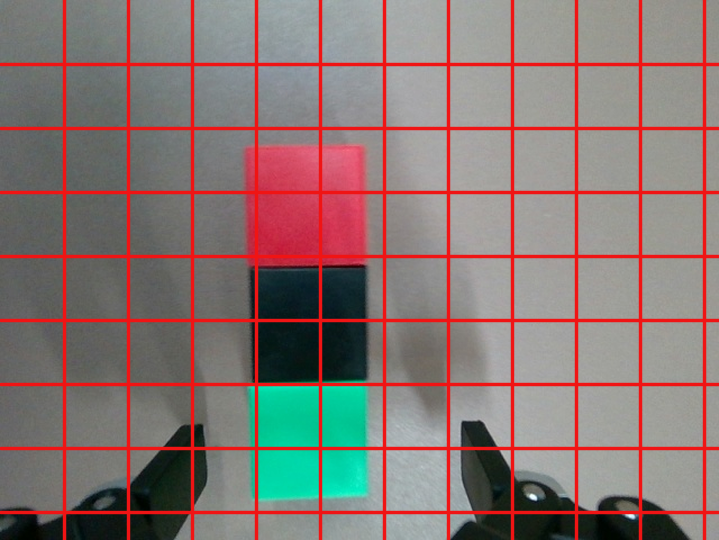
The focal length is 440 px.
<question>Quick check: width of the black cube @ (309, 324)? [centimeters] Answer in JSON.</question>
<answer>{"estimate_cm": 3.2}</answer>
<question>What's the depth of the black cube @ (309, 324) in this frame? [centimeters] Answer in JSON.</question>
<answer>{"estimate_cm": 12.4}</answer>
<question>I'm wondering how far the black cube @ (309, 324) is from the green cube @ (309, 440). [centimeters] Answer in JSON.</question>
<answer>{"estimate_cm": 3.3}</answer>
